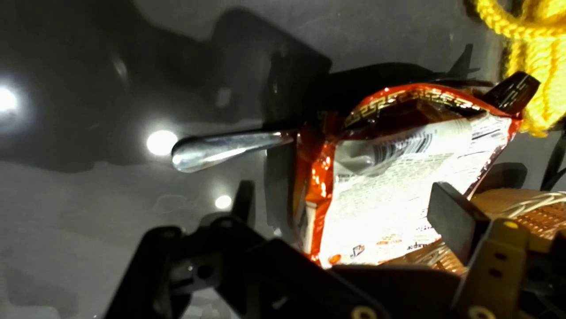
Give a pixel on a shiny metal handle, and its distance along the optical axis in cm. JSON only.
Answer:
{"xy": [230, 149], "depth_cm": 18.0}

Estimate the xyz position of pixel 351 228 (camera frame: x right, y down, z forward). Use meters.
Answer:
(0.043, 0.045, 0.209)

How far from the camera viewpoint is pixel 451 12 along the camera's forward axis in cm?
17.4

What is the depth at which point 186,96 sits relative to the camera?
0.152 m

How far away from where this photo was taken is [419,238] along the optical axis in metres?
0.250

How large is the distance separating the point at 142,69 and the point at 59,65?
1.14 inches

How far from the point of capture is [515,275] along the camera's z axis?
3.33 inches

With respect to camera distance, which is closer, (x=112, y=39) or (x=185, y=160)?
(x=112, y=39)

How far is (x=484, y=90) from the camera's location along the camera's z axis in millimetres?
198

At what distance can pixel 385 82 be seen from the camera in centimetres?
19.2

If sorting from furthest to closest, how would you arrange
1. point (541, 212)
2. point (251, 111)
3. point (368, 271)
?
point (541, 212), point (251, 111), point (368, 271)

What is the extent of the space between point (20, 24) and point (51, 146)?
54mm

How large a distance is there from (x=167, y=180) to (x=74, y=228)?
0.058 meters

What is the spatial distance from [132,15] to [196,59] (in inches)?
1.14

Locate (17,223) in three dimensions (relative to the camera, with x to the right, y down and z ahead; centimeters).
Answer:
(-13.5, 3.2, 16.5)

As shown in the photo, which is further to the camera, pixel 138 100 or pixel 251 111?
pixel 251 111

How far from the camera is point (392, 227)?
0.225m

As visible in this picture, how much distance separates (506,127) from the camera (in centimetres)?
18.7
